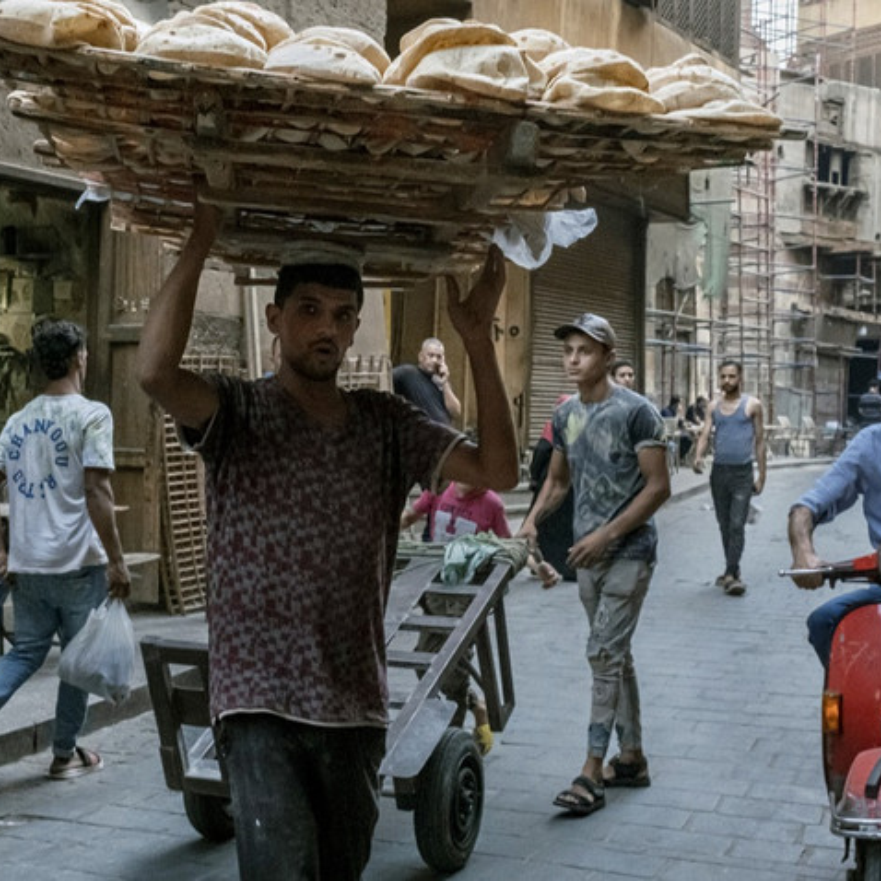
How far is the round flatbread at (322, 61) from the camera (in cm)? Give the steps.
Opposite edges: (267, 57), (382, 73)
Physical size ≈ 22.4 cm
Apparent size = √((382 - 267)² + (73 - 57)²) = 116 px
Focal length ≈ 1420 px
Distance from the camera = focal length × physical size / apparent size = 1420 × 22.4 / 116 = 274.2 cm
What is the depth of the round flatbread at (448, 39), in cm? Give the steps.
Opposite edges: (384, 79), (509, 36)
Physical size ≈ 27.2 cm
Apparent size = √((509 - 384)² + (79 - 36)²) = 132 px
Distance from the camera = focal length × physical size / apparent size = 1420 × 27.2 / 132 = 292.6 cm
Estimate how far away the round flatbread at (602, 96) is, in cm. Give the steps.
Opposite edges: (545, 90), (662, 108)
Physical size ≈ 24.1 cm
Apparent size = √((662 - 545)² + (108 - 90)²) = 118 px
Distance from the camera = focal length × physical size / apparent size = 1420 × 24.1 / 118 = 290.0 cm
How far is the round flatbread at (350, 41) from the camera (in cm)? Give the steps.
Opposite edges: (306, 28), (388, 66)
Physical size ≈ 19.3 cm
Apparent size = √((388 - 306)² + (66 - 28)²) = 90 px
Distance from the camera = focal length × physical size / apparent size = 1420 × 19.3 / 90 = 304.5 cm
